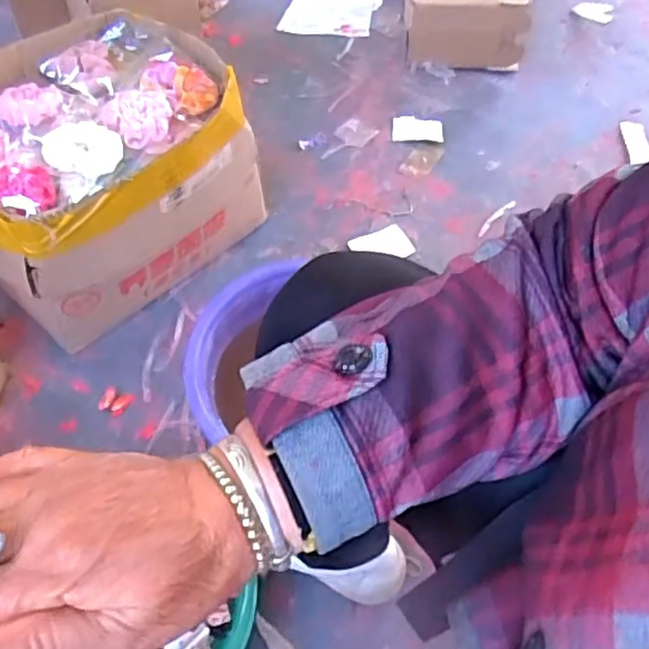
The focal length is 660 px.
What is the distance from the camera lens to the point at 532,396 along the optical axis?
0.324m

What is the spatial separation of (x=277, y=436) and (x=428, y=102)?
108.0 cm

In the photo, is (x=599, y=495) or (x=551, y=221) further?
(x=551, y=221)

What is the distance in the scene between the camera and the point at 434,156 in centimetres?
116.8

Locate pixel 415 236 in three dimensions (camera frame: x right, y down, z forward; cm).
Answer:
(14.5, -14.2, 106.2)

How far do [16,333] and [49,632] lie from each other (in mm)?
792

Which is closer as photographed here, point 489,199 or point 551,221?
point 551,221

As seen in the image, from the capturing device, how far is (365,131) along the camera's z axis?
3.918 feet

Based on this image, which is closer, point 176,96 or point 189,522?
point 189,522

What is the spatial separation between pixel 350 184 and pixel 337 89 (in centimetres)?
28.8

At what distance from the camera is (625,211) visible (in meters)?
0.300

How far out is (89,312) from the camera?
0.888m

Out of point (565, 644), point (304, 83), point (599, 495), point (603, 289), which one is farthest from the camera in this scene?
point (304, 83)

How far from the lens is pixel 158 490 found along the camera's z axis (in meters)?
0.282

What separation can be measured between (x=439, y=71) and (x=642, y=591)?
1.229m

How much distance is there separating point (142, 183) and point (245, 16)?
94.0 cm

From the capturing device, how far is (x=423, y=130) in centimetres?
118.8

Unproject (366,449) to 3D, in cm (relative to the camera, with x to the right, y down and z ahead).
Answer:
(1.8, 5.3, 29.9)

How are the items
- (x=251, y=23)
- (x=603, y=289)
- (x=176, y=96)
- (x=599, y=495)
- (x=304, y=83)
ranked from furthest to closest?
(x=251, y=23)
(x=304, y=83)
(x=176, y=96)
(x=603, y=289)
(x=599, y=495)

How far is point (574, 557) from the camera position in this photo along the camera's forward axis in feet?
0.843

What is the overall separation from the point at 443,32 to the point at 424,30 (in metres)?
0.037

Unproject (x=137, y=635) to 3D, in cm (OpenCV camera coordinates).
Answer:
(-6.9, 11.3, 25.6)

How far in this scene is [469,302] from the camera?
32.4cm
